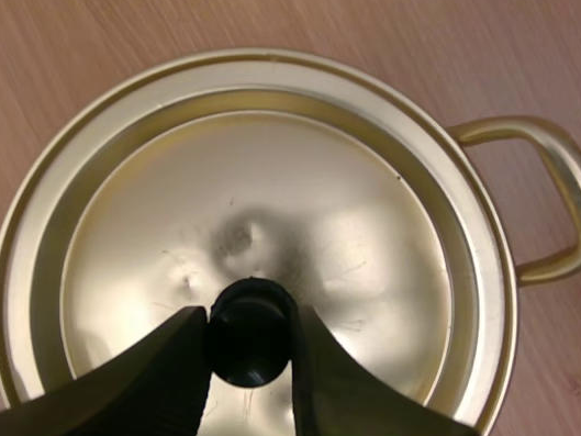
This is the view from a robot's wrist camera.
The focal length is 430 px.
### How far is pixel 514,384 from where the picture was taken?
Estimated at 0.206m.

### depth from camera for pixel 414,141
0.132m.

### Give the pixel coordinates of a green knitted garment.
I can't find the green knitted garment in this picture.

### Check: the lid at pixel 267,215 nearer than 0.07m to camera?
no

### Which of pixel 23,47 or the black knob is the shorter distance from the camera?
The black knob.

